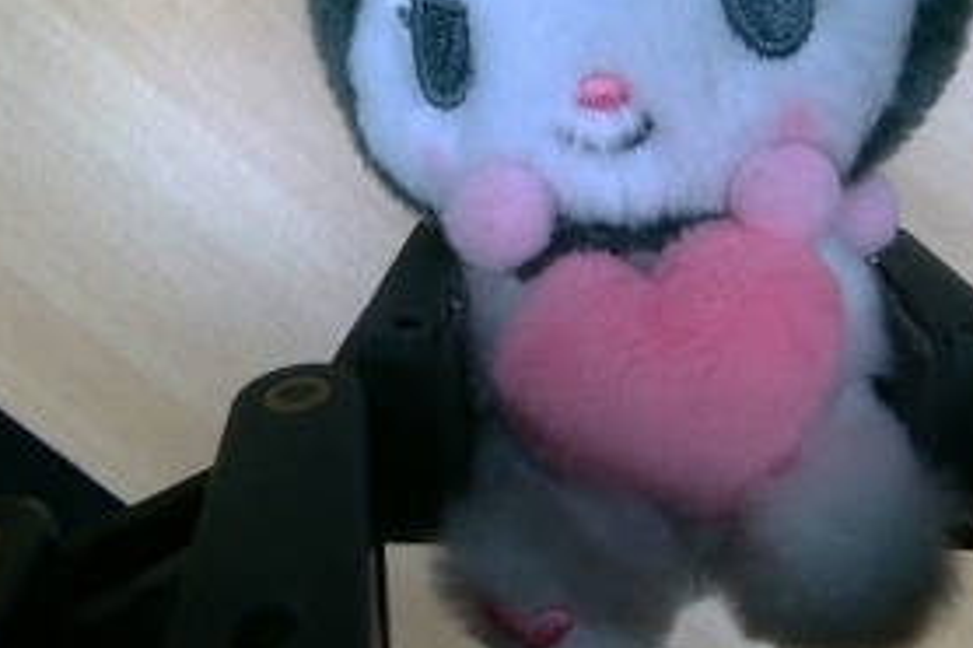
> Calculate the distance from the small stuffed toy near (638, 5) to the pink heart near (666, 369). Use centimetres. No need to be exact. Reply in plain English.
About 3 cm apart.
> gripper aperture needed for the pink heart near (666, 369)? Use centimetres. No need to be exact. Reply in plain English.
About 3 cm.
